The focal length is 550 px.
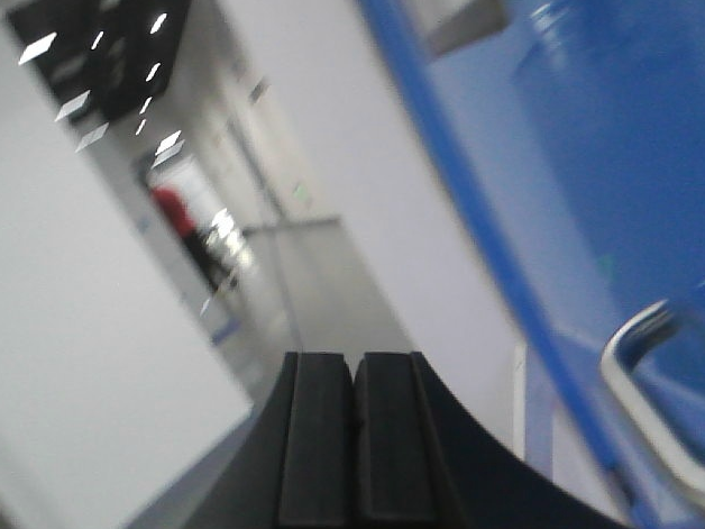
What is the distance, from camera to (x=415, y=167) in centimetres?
76.8

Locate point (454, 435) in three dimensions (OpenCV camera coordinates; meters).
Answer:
(0.014, 0.024, 0.080)

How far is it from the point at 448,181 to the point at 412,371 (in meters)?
0.653

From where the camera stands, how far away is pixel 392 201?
753mm

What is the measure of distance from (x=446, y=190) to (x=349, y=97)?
18.8cm

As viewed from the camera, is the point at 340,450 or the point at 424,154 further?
the point at 424,154

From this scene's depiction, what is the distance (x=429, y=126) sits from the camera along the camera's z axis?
70.5cm

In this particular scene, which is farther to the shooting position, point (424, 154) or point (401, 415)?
point (424, 154)

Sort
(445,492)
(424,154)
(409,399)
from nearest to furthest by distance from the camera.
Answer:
1. (445,492)
2. (409,399)
3. (424,154)

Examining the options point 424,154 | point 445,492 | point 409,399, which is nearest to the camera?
point 445,492

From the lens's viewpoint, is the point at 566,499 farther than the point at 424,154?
No

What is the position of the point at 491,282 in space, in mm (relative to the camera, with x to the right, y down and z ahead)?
(192, 25, 774)

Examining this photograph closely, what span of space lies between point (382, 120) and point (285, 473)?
2.398ft

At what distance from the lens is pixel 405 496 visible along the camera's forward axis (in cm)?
7.1

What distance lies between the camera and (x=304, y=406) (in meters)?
0.087

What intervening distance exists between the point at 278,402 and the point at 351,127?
2.409 feet

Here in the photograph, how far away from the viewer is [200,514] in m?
0.070

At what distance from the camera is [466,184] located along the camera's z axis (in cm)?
72.2

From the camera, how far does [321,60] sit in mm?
759

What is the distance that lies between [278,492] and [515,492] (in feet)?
0.096

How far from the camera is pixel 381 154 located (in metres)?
0.784

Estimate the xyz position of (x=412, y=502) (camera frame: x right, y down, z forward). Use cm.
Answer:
(0.7, 2.9, 7.0)

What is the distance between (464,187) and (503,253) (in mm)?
106
